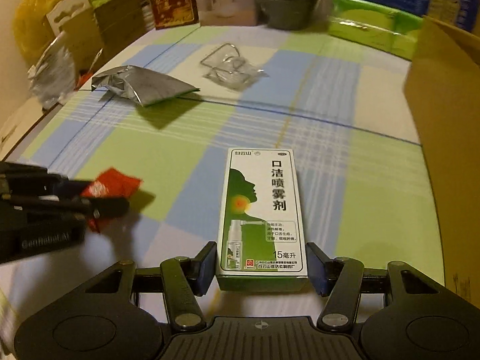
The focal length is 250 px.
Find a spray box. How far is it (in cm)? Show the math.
Position in the image: (260, 242)
Edges: (220, 219), (301, 219)
Apparent span = 301 − 220 = 81 px
Actual span ≈ 4.8 cm
Depth = focal length × actual span / apparent span = 250 × 4.8 / 81 = 14.8 cm
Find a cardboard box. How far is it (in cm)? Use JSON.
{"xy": [467, 93], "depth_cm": 14.7}
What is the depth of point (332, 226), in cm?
20.3
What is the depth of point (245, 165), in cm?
17.6
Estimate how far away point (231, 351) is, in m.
0.05
